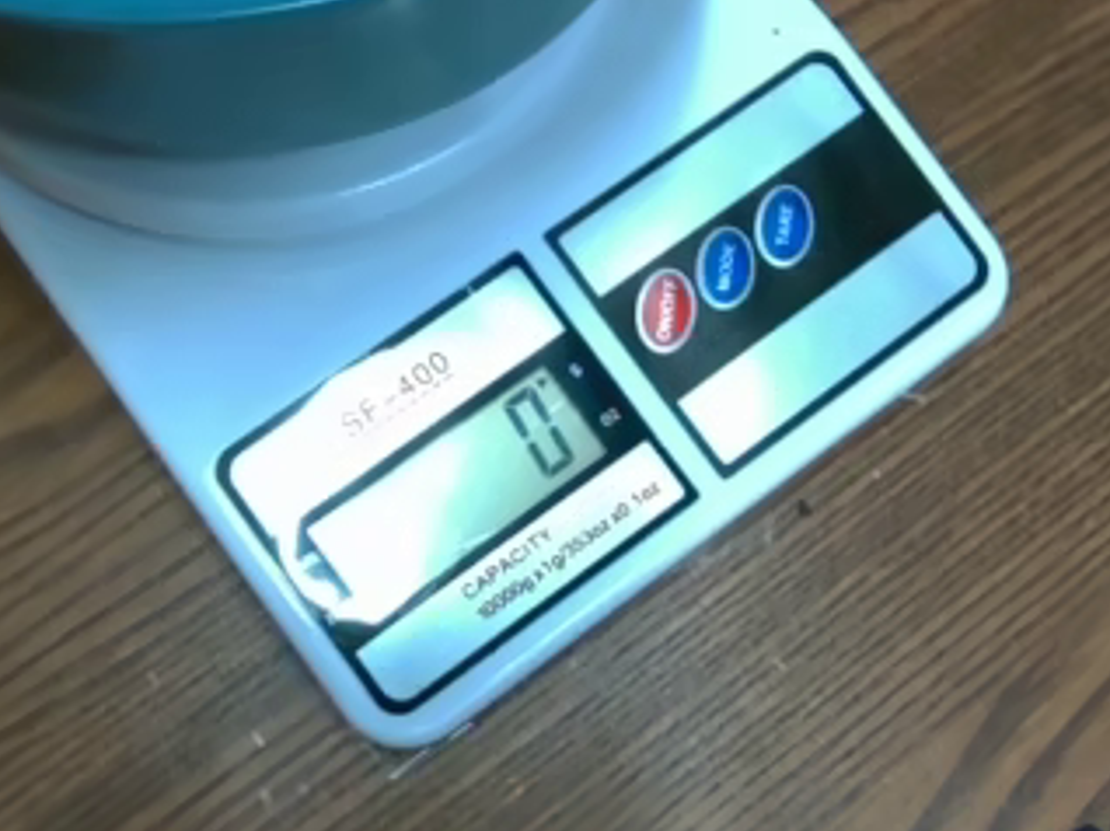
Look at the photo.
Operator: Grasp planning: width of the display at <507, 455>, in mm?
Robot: 20 millimeters
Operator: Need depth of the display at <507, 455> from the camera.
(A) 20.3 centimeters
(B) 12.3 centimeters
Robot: (A)
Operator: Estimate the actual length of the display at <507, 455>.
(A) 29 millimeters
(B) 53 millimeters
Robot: (B)
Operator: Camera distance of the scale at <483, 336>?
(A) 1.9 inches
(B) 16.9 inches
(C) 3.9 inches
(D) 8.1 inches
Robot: (D)
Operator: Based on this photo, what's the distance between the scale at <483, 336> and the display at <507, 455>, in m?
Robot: 0.022 meters
